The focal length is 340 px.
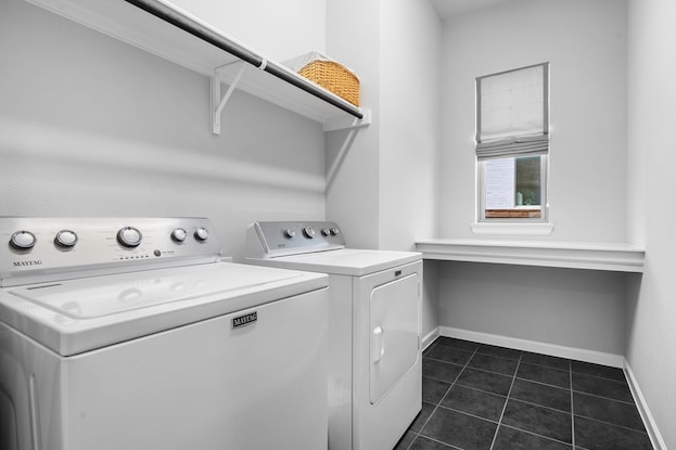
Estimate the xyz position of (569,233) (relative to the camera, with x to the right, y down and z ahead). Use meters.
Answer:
(1.79, 0.07, 2.63)

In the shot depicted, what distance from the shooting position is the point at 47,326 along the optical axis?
56 centimetres

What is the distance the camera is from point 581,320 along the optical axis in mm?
2564

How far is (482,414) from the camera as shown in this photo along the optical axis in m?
1.81

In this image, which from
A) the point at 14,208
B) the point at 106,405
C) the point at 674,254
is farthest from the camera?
the point at 674,254

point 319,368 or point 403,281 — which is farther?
point 403,281

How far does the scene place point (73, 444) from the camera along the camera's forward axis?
0.54 meters

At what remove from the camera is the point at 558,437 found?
1.63 m

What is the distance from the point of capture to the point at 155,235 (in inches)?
45.0

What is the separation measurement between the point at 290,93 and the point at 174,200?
0.83 m

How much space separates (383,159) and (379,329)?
112 centimetres

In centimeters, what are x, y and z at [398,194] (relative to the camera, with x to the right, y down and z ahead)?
(42, -21, 235)

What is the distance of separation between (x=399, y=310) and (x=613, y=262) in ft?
4.73

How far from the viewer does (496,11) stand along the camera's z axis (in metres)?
2.90

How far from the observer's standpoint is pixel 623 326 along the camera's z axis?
7.97 feet

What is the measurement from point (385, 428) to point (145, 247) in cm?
122

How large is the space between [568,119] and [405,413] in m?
2.47

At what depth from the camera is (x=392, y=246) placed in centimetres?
225

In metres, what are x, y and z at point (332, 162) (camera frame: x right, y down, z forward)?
(-0.04, -0.42, 2.26)

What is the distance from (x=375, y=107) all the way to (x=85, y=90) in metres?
1.49

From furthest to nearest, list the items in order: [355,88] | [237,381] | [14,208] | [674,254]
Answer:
1. [355,88]
2. [674,254]
3. [14,208]
4. [237,381]

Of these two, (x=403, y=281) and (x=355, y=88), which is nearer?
(x=403, y=281)

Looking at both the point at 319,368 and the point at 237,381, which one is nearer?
the point at 237,381
